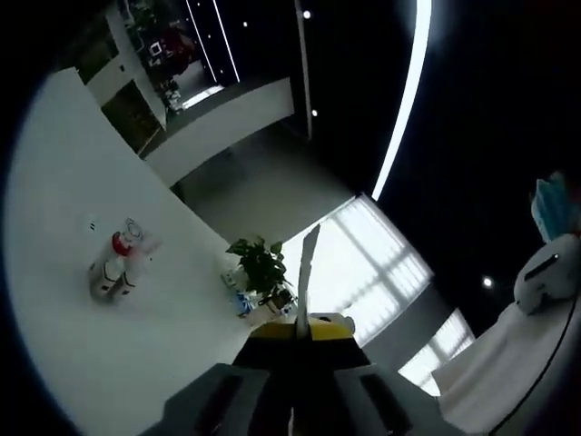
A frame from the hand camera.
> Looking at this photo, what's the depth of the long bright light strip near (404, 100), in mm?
Approx. 1145 mm.
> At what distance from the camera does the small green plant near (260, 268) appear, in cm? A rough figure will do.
Approx. 99 cm.
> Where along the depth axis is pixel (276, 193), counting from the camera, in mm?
Approx. 2869 mm.
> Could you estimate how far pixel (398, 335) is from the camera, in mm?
Approx. 1960 mm.
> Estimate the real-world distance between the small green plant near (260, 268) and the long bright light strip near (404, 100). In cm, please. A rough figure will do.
Approx. 168 cm.
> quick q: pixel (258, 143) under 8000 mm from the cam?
Yes.
